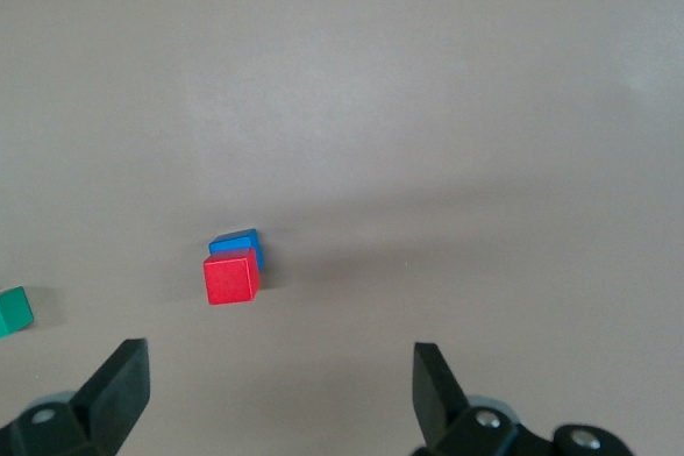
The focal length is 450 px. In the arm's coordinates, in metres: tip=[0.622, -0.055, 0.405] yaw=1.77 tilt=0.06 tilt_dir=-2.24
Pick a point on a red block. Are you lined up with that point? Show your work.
Red block: at (233, 276)
Going straight down, the gripper lands at: (316, 213)
Gap right in the image ≈ -0.087 m
Gap up in the image ≈ -0.054 m
Image right, in the arm's axes = (cos(yaw), sin(yaw)) = (cos(1.77), sin(1.77)) = (-0.198, 0.980)
Image up, in the arm's axes = (-sin(yaw), cos(yaw)) = (-0.980, -0.198)
Move = gap right * image right + gap up * image up = -0.087 * (-0.198, 0.980) + (-0.054) * (-0.980, -0.198) = (0.070, -0.075) m
Target = tip + move = (0.622, -0.055) + (0.070, -0.075) = (0.692, -0.130) m
Distance to move = sqrt(0.070^2 + (-0.075)^2) = 0.103 m
Lined up (within 0.02 m)? 0.103 >= 0.02, so no
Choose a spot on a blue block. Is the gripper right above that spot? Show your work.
Blue block: at (243, 239)
Going straight down, the gripper lands at: (316, 213)
Gap right in the image ≈ -0.085 m
Gap up in the image ≈ -0.023 m
Image right, in the arm's axes = (cos(yaw), sin(yaw)) = (cos(1.77), sin(1.77)) = (-0.198, 0.980)
Image up, in the arm's axes = (-sin(yaw), cos(yaw)) = (-0.980, -0.198)
Move = gap right * image right + gap up * image up = -0.085 * (-0.198, 0.980) + (-0.023) * (-0.980, -0.198) = (0.039, -0.079) m
Target = tip + move = (0.622, -0.055) + (0.039, -0.079) = (0.661, -0.134) m
Distance to move = sqrt(0.039^2 + (-0.079)^2) = 0.088 m
Lined up (within 0.02 m)? 0.088 >= 0.02, so no
